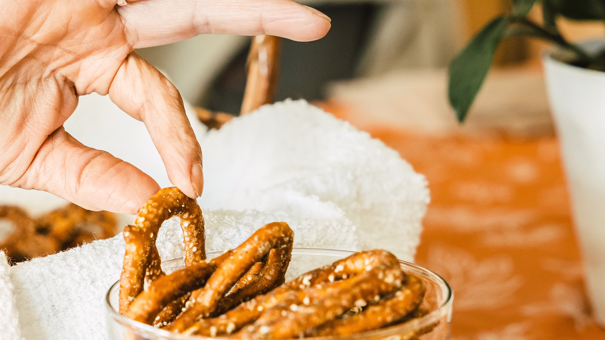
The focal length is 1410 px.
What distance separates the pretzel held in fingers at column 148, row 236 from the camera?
approximately 58 centimeters
